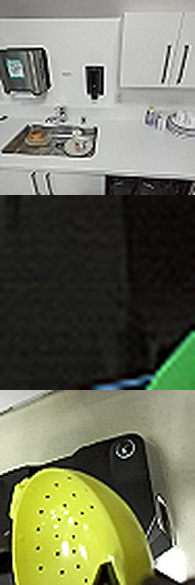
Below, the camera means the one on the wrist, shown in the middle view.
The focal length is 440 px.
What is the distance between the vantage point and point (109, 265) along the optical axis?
0.491 m

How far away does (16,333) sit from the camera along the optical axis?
0.435 m

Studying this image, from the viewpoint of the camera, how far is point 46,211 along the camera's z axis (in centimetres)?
48.6

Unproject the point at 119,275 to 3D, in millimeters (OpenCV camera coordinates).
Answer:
(23, -18, 491)

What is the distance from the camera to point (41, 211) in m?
0.485

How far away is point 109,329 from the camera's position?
0.465 meters

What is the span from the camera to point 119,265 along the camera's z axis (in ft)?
1.623

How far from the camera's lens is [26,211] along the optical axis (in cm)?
47.9

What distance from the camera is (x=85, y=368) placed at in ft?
1.454

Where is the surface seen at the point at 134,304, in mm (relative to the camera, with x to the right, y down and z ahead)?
(42, 15, 524)

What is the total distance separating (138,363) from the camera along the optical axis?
453mm

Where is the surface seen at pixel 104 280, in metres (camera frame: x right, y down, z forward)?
(0.007, -0.013, 0.483)
